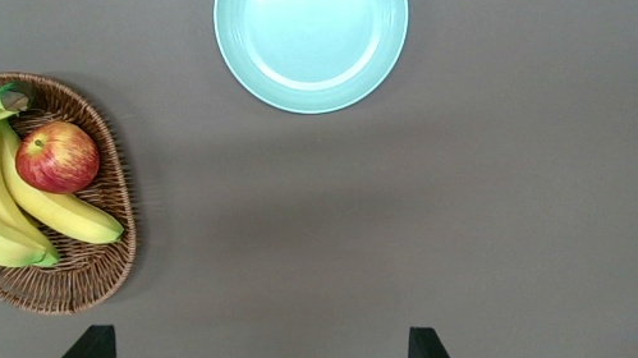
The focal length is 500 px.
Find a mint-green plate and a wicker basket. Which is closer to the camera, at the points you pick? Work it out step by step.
Mint-green plate: at (311, 14), depth ≈ 52.2 cm
Wicker basket: at (88, 279), depth ≈ 58.0 cm
Comparison: 52.2 < 58.0
Closer: mint-green plate
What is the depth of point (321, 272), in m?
0.593
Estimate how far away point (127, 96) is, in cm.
54.3
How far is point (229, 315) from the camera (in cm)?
60.5
